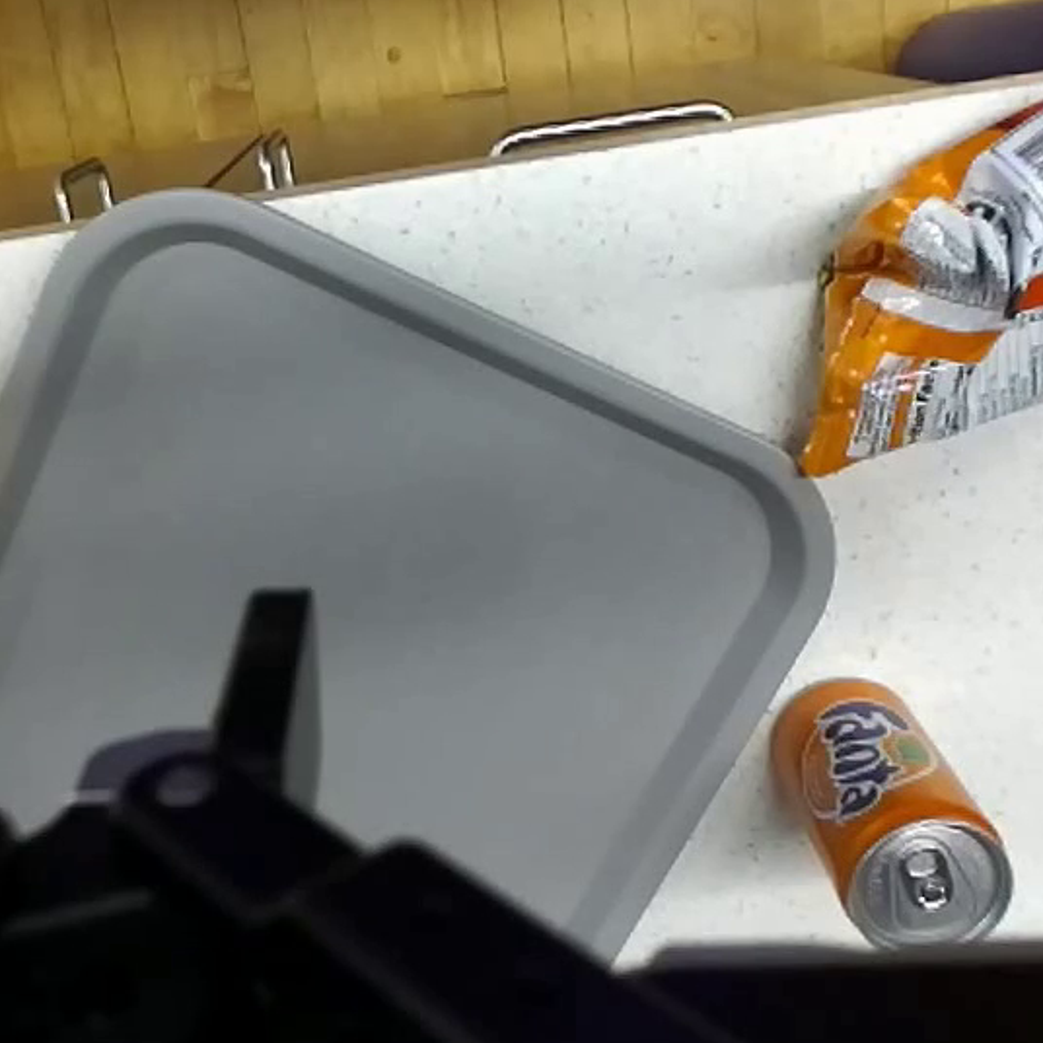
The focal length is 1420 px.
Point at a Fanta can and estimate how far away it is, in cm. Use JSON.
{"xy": [884, 806], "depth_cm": 47.2}
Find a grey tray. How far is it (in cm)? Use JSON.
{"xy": [442, 518], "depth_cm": 53.1}
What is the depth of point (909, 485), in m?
0.532
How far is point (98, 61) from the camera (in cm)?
130.7
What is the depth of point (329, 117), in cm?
132.6
